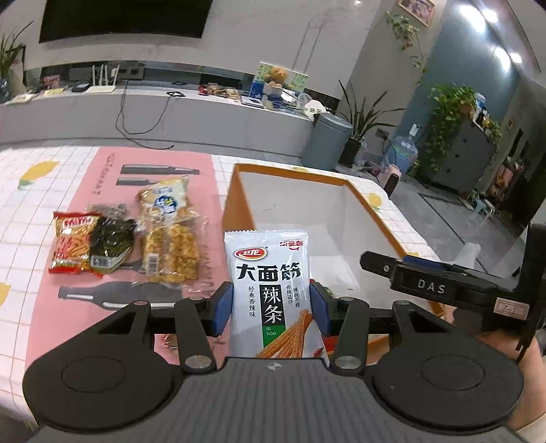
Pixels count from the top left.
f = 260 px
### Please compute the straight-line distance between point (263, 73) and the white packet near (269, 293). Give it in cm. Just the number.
179

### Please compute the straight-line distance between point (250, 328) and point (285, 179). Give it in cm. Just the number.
31

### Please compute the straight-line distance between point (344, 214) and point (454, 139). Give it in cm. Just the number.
250

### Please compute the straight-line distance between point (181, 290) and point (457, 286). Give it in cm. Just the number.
30

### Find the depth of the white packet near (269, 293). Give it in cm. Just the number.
13

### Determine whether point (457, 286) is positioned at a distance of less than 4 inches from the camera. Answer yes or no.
No.

